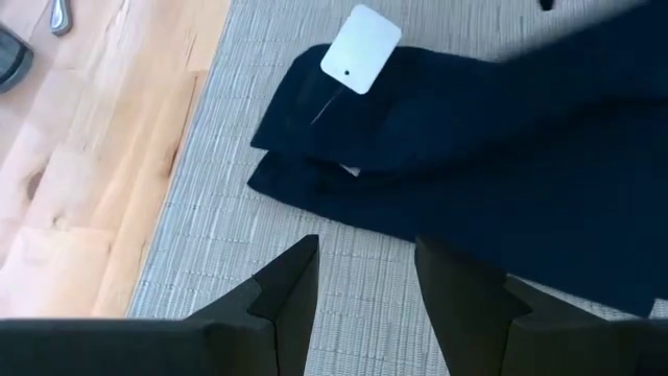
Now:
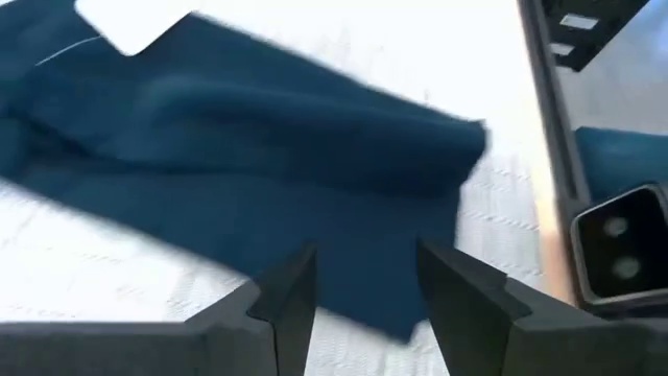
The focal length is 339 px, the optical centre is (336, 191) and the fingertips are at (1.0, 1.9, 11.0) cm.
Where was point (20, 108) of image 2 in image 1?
[309, 156]
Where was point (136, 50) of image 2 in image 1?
[367, 88]
